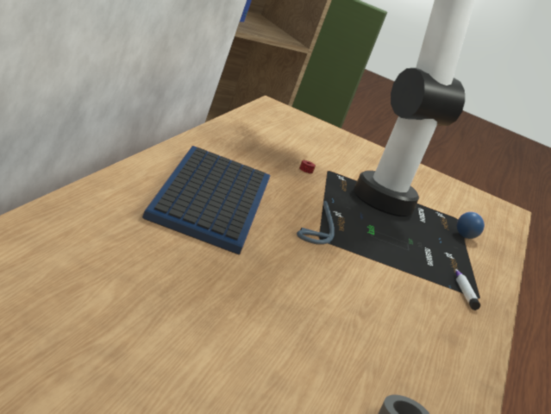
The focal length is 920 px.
Depth-wise, the keyboard at (209, 199) or the ball at (470, 225): which comes first? The keyboard
Say the depth of the marker at (467, 291). Measure in meters. 1.27 metres
Checking: how far is the marker at (467, 291) from the ball at (470, 225)? Measure in meters. 0.24 metres
How far is the spot at pixel (59, 37) from me, looking through this camera? Measure in meters. 1.21 metres
Compute the depth of the spot at pixel (464, 26) in camera coordinates. Measure in meters. 1.43 metres
How far back from the lens is the spot at pixel (222, 375)? Measure in meters. 0.88 metres
